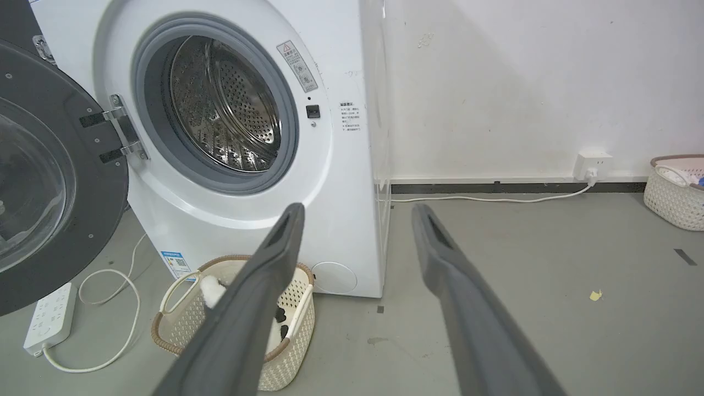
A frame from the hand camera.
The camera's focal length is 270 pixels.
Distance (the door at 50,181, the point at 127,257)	0.624 metres.
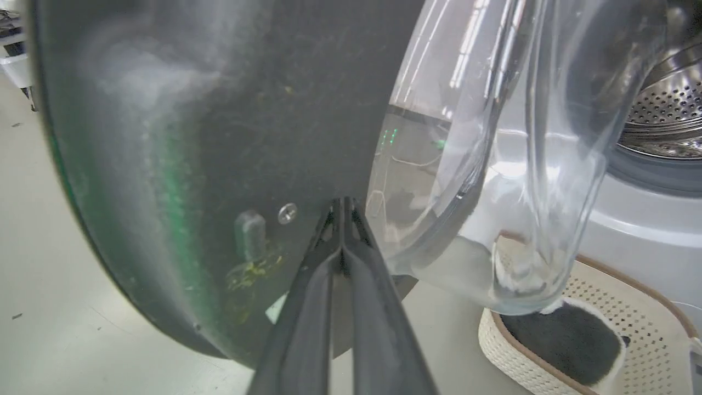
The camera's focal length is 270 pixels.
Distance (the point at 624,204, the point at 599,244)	0.084 metres.
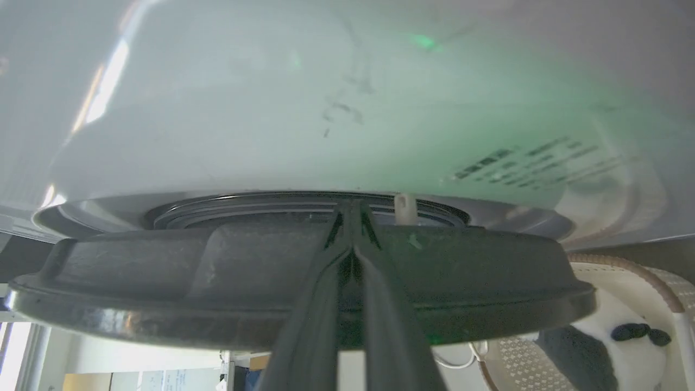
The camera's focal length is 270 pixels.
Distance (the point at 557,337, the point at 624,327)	0.079 metres.
